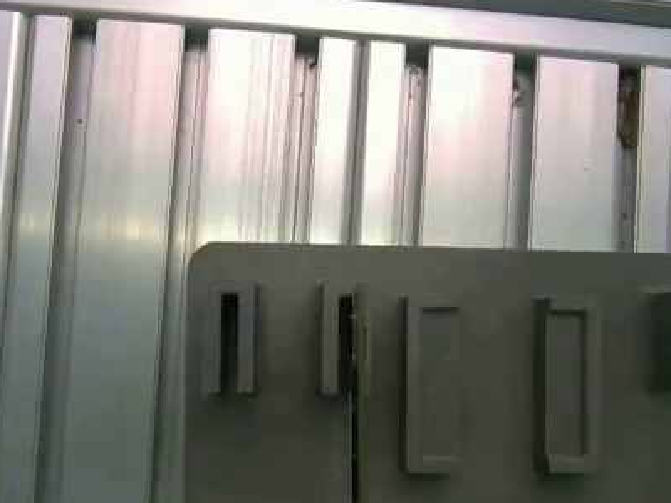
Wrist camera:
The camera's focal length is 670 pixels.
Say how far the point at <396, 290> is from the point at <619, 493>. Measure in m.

Close to 0.105 m.

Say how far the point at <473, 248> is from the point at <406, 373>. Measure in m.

Close to 0.049 m.

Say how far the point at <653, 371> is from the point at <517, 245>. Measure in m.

Close to 0.064 m.

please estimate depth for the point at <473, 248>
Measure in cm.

23.2 cm.

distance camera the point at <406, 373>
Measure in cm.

The camera is 21.7 cm from the point at <406, 373>.

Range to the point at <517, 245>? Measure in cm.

The camera is 24.4 cm from the point at <517, 245>.

